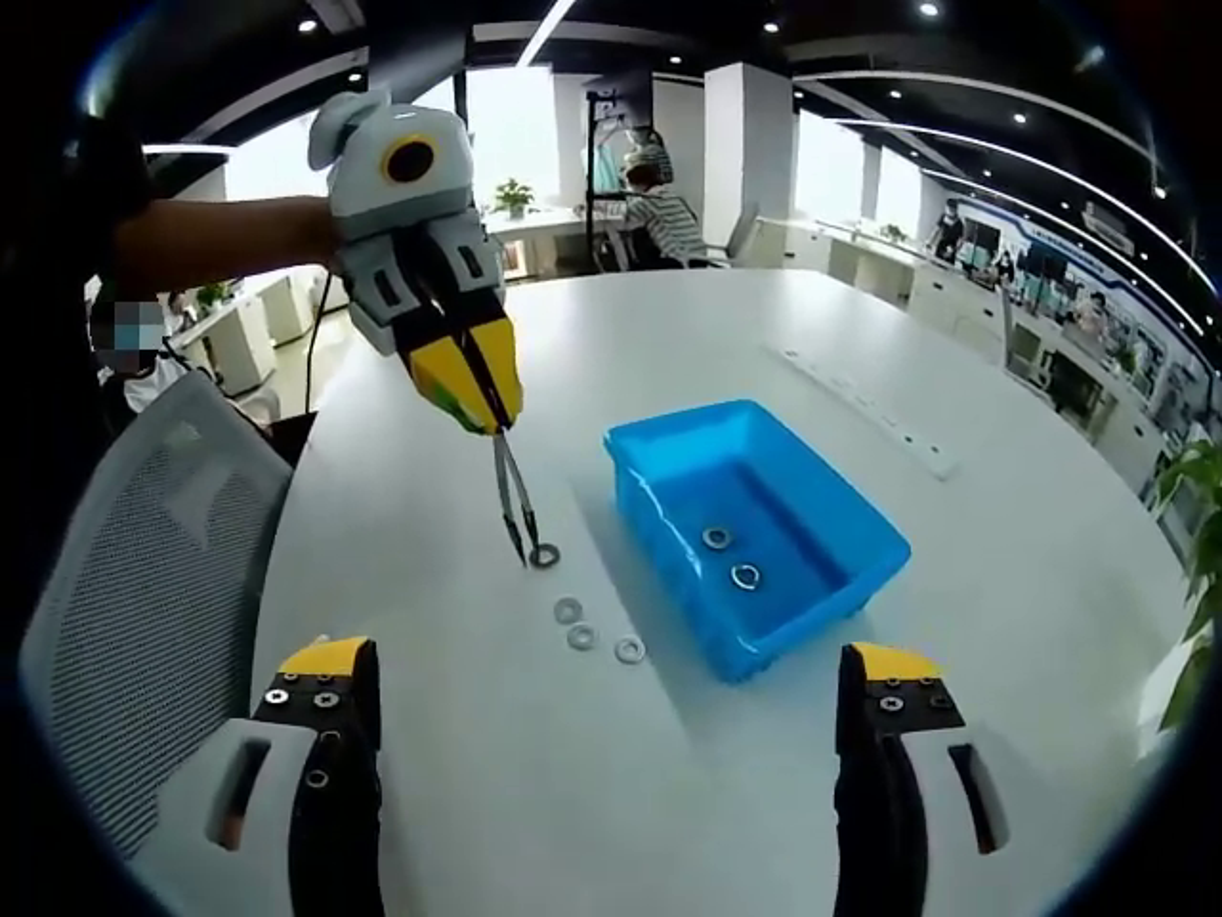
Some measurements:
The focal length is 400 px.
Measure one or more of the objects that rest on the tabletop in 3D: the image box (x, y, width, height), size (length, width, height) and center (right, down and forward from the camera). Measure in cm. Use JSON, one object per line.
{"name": "blue plastic bin", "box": [605, 401, 306, 281], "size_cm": [17.0, 12.7, 5.3], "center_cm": [8.2, 3.7, 22.9]}

